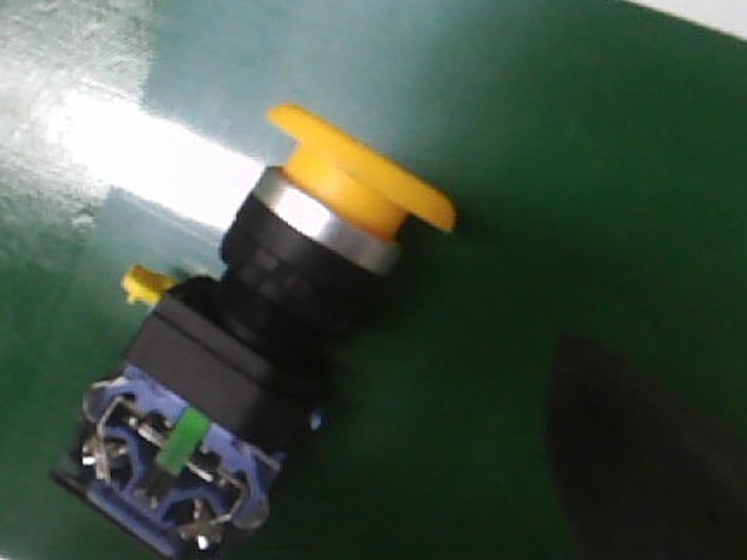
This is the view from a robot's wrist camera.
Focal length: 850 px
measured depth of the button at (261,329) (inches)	5.7
